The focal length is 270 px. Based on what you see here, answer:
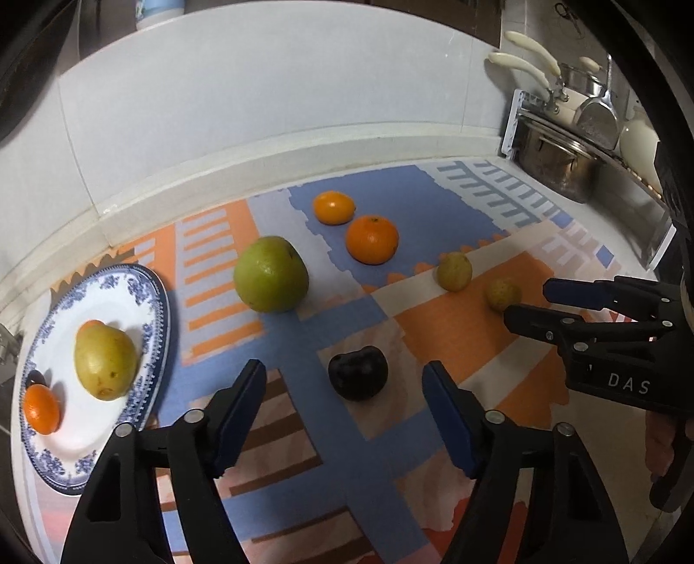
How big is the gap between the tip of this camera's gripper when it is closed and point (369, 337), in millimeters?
39

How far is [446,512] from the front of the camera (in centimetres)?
9.2

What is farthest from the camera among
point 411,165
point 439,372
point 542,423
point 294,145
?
point 411,165

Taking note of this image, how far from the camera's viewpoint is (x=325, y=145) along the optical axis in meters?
0.303

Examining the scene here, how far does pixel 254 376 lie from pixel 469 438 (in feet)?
0.267

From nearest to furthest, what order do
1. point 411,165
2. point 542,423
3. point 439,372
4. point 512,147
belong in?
point 439,372 → point 542,423 → point 411,165 → point 512,147

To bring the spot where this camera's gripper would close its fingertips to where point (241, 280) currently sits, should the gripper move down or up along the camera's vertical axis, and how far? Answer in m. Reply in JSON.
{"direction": "up", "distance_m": 0.043}

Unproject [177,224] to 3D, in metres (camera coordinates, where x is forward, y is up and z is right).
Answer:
(0.247, 0.078, -0.185)

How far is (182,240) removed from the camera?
23.3 cm

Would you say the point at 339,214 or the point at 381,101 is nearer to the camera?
the point at 339,214

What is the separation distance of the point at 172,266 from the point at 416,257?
0.720 feet

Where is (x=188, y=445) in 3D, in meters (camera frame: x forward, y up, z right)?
(0.057, -0.043, -0.044)

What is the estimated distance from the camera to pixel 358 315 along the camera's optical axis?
17.6 cm

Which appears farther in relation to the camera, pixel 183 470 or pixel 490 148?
pixel 490 148

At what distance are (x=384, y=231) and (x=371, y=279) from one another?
0.120ft

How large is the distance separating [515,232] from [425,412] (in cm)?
23.4

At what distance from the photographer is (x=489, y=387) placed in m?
0.138

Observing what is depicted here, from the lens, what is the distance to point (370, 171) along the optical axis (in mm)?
324

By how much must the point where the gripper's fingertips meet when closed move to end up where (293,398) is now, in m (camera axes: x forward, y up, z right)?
(0.007, -0.023, -0.028)

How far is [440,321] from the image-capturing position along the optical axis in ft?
0.564

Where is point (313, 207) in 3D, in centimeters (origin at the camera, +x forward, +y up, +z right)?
(23.4, 8.0, -2.8)

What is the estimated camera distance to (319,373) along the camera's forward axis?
0.487 ft

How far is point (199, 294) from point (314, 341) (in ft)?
0.336

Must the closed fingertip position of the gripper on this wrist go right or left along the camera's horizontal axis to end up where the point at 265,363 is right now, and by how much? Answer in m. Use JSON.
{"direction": "left", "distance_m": 0.047}

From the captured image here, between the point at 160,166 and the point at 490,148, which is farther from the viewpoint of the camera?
the point at 490,148

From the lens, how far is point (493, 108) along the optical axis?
1.229 ft

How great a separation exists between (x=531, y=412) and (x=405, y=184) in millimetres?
282
